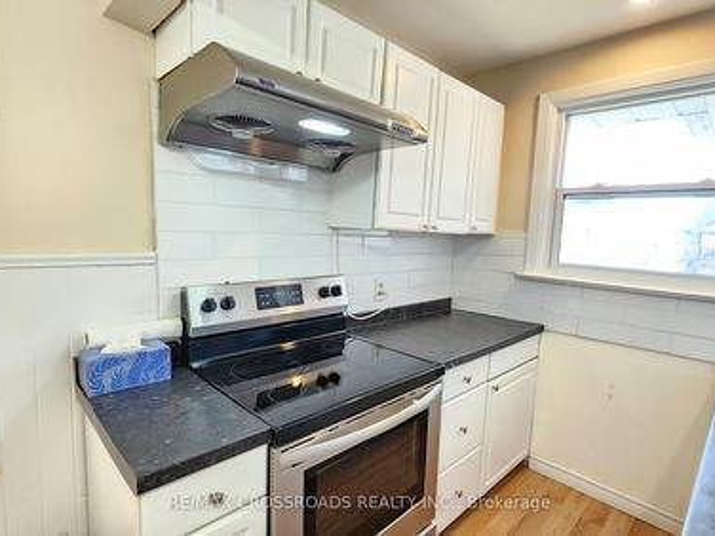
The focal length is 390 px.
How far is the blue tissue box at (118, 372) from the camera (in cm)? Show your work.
Endpoints: (77, 373), (171, 363)
Real size ≈ 28.6 cm
Apparent size = sqrt((171 - 77)^2 + (373 - 363)^2) = 95 px
Distance = focal length * real size / apparent size = 390 * 28.6 / 95 = 117.4 cm
